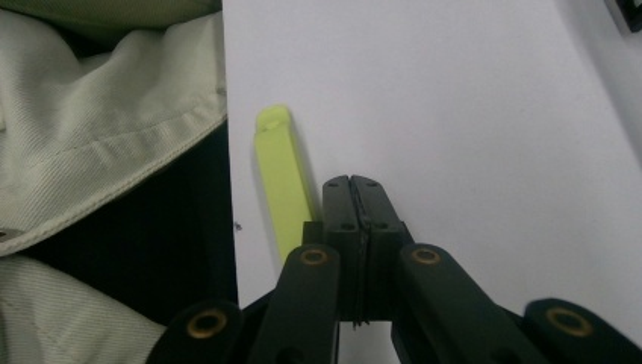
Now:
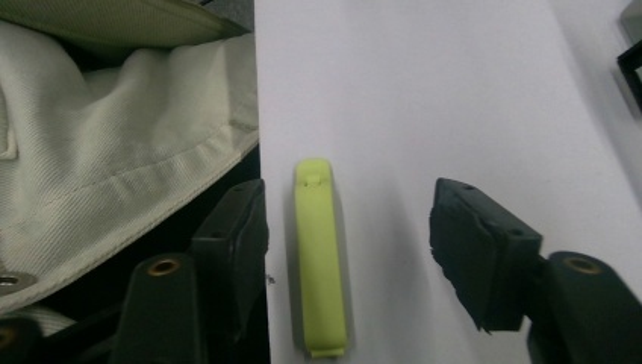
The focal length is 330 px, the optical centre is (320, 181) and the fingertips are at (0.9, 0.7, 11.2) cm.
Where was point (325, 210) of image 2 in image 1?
[284, 151]
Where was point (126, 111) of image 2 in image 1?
[109, 82]
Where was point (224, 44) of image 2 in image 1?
[213, 18]
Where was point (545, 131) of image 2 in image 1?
[521, 59]
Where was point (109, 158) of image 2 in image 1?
[91, 124]
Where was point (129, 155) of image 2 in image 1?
[112, 122]
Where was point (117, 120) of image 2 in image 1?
[99, 90]
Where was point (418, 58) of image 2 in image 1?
out of view
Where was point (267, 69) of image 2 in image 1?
[233, 25]
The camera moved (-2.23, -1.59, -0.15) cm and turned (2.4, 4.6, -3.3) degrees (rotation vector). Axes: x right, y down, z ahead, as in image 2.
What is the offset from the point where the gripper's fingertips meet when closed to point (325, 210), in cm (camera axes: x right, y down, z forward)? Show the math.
Same point in image 1: (284, 151)
Lens distortion: small
With the camera's turn undone = (284, 151) rotated by (-2.4, -4.6, 3.3) degrees = (258, 162)
Disparity in x = 258 - 325 = -67 px
Pixels from centre = 258 - 320 = -62 px
Depth = (focal length × move right - pixels from centre × move ahead) / disparity = (330 × (-2.23) - (-62) × (-0.15)) / (-67) = (-735.9 - 9.3) / (-67) = -745.2 / (-67) = 11.1 cm
Right of the camera = (x - centre x) × depth / focal length = (325 - 320) × 11.1 / 330 = 0.2 cm
Down from the camera = (y - centre y) × depth / focal length = (210 - 181) × 11.1 / 330 = 1.0 cm
Offset = (right, down, depth) - fingertips = (0.2, 1.0, 11.1) - (0.9, 0.7, 11.2) = (-0.7, 0.3, -0.1) cm
Would the fingertips close on that exact spot? yes
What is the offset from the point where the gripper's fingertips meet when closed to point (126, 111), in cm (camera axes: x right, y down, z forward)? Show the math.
Same point in image 1: (109, 82)
Lens distortion: small
With the camera's turn undone = (109, 82) rotated by (-2.4, -4.6, 3.3) degrees = (79, 79)
Disparity in x = 79 - 126 = -47 px
Pixels from centre = 79 - 320 = -241 px
Depth = (focal length × move right - pixels from centre × move ahead) / disparity = (330 × (-2.23) - (-241) × (-0.15)) / (-47) = (-735.9 - 36.15) / (-47) = -772.05 / (-47) = 16.4 cm
Right of the camera = (x - centre x) × depth / focal length = (126 - 320) × 16.4 / 330 = -9.6 cm
Down from the camera = (y - centre y) × depth / focal length = (111 - 181) × 16.4 / 330 = -3.5 cm
Offset = (right, down, depth) - fingertips = (-9.6, -3.5, 16.4) - (0.9, 0.7, 11.2) = (-10.5, -4.2, 5.2) cm
Would the fingertips close on that exact spot? no
